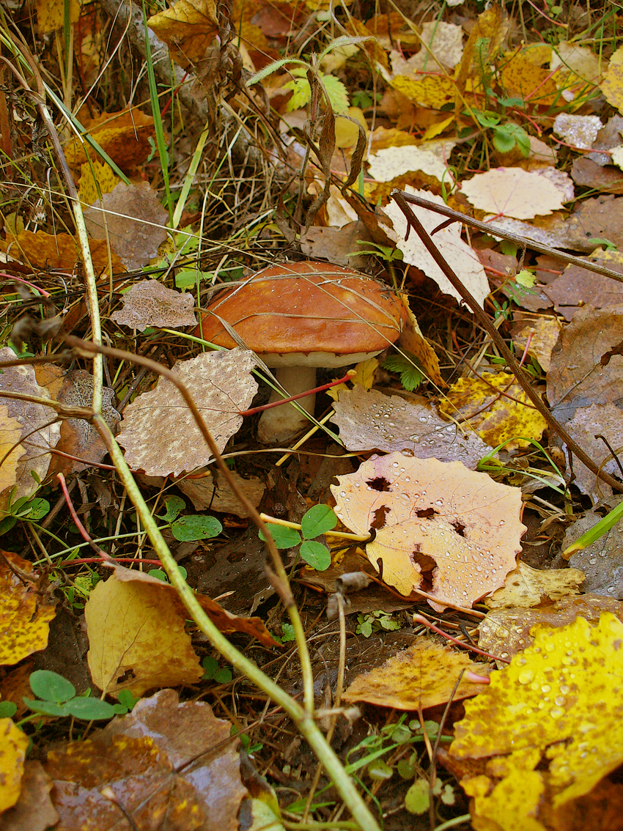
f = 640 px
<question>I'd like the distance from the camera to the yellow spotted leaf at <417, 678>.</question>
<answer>About 7.5 inches from the camera.</answer>
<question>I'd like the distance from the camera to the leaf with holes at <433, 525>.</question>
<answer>About 8.9 inches from the camera.</answer>
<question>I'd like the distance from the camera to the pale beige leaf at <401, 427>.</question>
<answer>About 10.8 inches from the camera.</answer>
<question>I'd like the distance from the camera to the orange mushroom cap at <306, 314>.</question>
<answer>About 9.6 inches from the camera.</answer>
